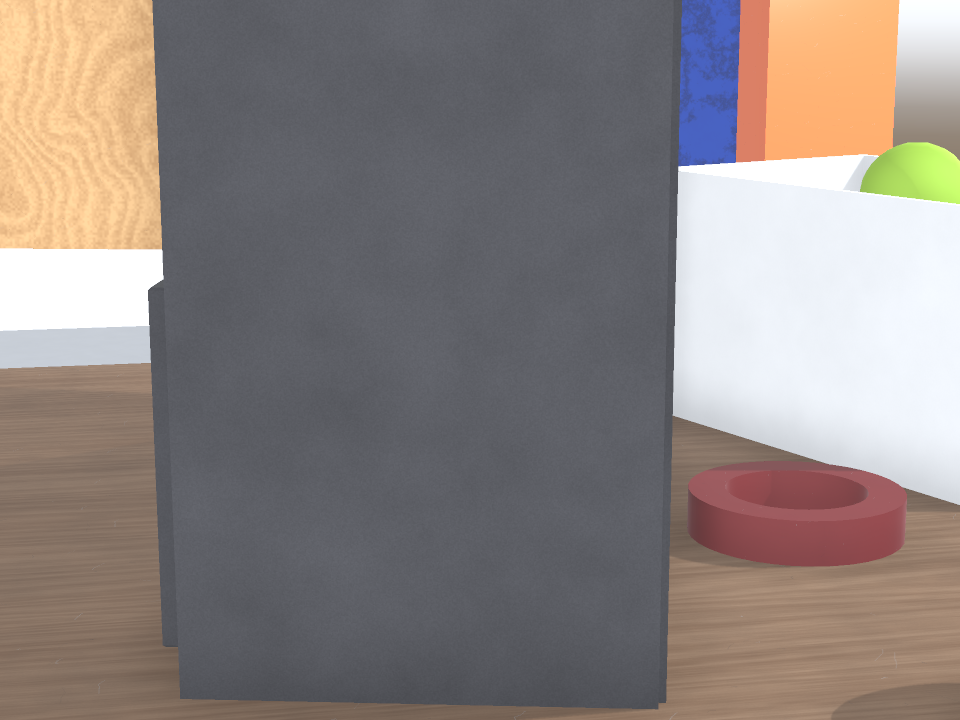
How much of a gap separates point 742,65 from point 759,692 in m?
2.306

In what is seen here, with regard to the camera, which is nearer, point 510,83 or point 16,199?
point 510,83

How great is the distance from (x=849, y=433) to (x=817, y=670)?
0.331 m

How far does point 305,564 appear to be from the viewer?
2.226 ft

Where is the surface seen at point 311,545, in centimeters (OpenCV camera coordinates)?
(-6.8, 7.4, 67.7)

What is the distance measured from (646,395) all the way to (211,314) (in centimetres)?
17.3

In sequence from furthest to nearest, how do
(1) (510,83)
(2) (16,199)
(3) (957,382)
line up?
(3) (957,382), (2) (16,199), (1) (510,83)

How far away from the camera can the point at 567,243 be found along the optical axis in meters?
0.646

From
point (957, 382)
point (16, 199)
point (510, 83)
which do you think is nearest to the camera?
point (510, 83)

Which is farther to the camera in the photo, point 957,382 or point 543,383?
point 957,382

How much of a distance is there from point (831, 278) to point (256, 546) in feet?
1.577

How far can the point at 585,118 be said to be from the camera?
2.086ft

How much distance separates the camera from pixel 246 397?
26.20 inches

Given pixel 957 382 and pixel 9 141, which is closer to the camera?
pixel 9 141

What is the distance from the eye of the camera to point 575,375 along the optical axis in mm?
656

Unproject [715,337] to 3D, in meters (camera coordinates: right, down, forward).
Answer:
(0.157, -0.015, 1.127)

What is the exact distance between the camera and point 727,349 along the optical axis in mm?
1118

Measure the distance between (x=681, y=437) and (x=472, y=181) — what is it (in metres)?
0.505

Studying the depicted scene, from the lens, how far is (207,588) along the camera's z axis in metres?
0.683

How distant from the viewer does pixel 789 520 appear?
0.853 metres

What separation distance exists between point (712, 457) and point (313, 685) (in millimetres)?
439

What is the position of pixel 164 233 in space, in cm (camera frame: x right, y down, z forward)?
(-12.2, -4.9, 65.4)

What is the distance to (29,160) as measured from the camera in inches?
26.51
